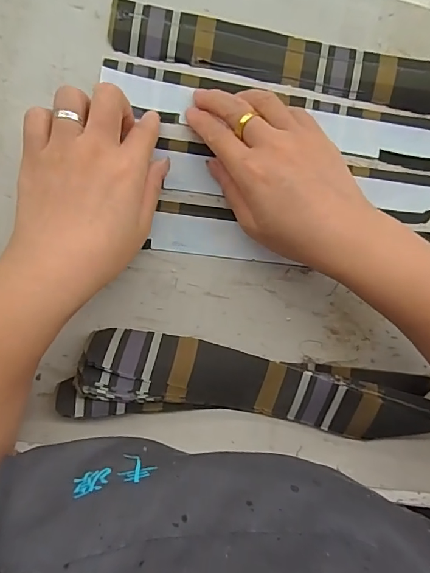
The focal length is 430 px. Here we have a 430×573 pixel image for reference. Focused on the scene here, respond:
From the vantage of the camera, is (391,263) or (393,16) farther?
(393,16)

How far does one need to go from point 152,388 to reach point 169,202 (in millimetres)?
131

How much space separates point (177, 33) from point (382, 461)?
35.0 centimetres

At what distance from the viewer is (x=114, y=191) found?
23.9 centimetres

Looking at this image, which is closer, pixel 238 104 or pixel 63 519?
pixel 63 519

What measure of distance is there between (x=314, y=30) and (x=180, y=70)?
104mm

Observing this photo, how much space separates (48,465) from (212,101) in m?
0.237

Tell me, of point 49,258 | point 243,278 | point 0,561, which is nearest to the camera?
point 0,561

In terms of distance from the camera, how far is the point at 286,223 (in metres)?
0.259

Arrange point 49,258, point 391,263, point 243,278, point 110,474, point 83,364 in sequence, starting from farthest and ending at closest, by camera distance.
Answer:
point 243,278, point 83,364, point 391,263, point 49,258, point 110,474

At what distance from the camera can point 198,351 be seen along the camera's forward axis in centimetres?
30.0

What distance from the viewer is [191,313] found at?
31.0 cm

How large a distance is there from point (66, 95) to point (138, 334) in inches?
6.05

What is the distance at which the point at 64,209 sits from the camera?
0.749ft

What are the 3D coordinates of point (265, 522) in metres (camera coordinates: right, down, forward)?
(0.021, 0.097, 0.179)

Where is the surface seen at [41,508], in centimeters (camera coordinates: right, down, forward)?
(-7.4, 9.4, 18.4)

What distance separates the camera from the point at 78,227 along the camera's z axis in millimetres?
229

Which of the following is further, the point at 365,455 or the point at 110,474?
the point at 365,455

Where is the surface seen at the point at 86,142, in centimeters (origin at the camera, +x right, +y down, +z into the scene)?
(-7.2, -8.1, 24.1)

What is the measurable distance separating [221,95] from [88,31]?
0.339 ft

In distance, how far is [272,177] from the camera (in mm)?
257

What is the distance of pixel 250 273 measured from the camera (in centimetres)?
31.8

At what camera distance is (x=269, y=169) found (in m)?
0.257
